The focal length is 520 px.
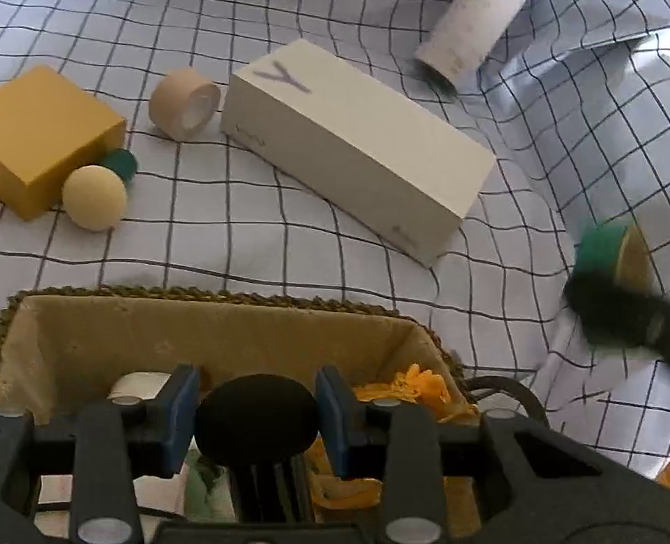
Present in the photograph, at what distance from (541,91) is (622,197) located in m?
0.155

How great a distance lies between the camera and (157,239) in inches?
11.06

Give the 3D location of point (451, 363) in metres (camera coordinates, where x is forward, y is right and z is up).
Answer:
(0.286, 0.066, -0.051)

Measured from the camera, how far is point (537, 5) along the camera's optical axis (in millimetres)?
496

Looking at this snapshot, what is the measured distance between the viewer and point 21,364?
0.646 ft

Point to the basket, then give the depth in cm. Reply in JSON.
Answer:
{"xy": [200, 321], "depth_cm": 25.5}

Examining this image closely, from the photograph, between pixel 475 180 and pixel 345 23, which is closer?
pixel 475 180

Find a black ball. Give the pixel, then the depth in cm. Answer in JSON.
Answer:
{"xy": [257, 419], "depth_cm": 12.5}

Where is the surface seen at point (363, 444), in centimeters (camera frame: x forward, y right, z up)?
(9.8, 0.6, -3.4)

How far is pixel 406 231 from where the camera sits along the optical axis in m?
0.339

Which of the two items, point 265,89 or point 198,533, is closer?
point 198,533

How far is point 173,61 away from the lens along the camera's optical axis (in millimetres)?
398

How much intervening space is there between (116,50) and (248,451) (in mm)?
384

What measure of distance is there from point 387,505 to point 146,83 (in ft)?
1.263

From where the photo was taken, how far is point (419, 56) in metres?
0.485

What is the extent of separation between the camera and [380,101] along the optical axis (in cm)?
35.8

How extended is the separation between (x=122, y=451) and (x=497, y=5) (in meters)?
0.528

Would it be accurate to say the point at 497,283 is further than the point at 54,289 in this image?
Yes

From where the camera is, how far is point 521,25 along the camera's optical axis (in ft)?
1.691
